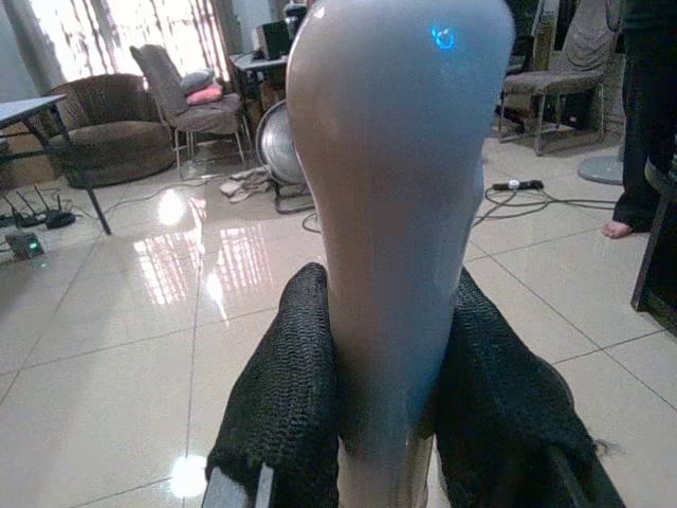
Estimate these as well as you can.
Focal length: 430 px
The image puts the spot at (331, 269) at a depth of 61 mm.
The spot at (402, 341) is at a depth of 61 mm.
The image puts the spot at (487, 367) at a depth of 60 mm.
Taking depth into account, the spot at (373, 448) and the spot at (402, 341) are 26 mm apart.
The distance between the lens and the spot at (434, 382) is 69 mm.
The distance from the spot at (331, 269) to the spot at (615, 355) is 1263 mm.
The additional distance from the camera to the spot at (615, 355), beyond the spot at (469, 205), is 1026 mm.
